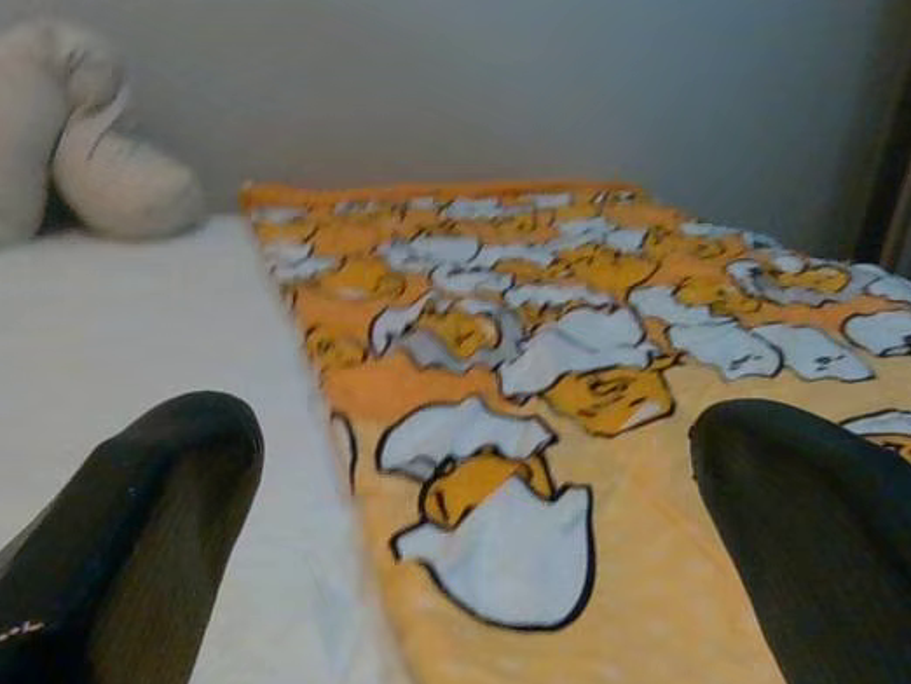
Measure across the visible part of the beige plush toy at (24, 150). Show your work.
True span ≈ 27.4 cm
Endpoints: (12, 29), (33, 233)
Apparent span = √((33 − 12)² + (233 − 29)²) = 205 px
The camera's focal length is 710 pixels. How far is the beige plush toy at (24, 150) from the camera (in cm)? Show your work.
Depth = focal length × true span ÷ apparent span = 710 × 27.4 ÷ 205 = 94.9 cm
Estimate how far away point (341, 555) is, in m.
0.436
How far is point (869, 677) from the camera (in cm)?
6.9
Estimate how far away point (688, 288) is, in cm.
86.6
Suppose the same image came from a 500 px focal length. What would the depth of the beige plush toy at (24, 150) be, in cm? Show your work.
Depth = focal length × true span ÷ apparent span = 500 × 27.4 ÷ 205 = 66.8 cm
